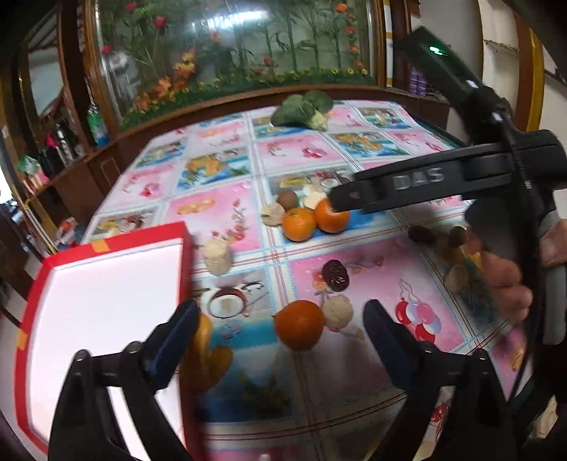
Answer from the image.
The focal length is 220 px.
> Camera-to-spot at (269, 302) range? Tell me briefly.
Roughly 16.8 cm from the viewpoint.
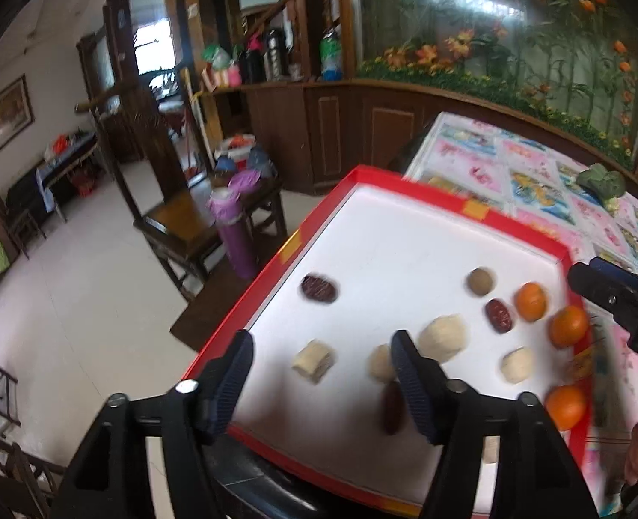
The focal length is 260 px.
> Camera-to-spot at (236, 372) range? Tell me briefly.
Roughly 8.8 cm from the viewpoint.
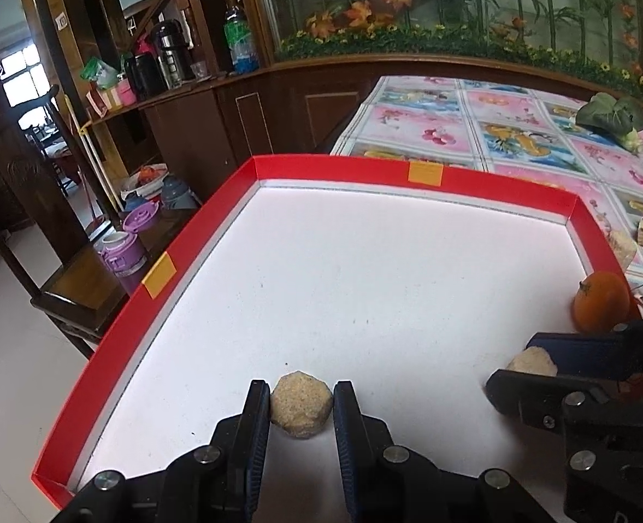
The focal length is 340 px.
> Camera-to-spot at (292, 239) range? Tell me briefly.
Roughly 21.3 cm from the viewpoint.
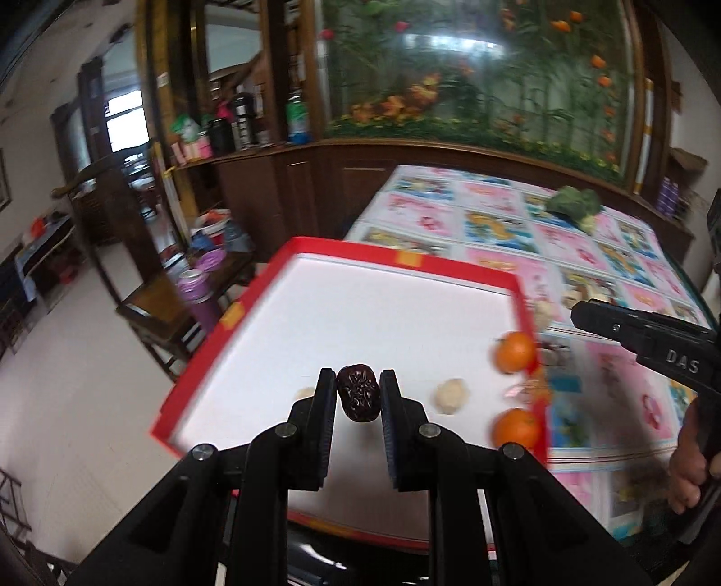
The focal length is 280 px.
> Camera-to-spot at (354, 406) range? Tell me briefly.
Roughly 10.9 cm from the viewpoint.
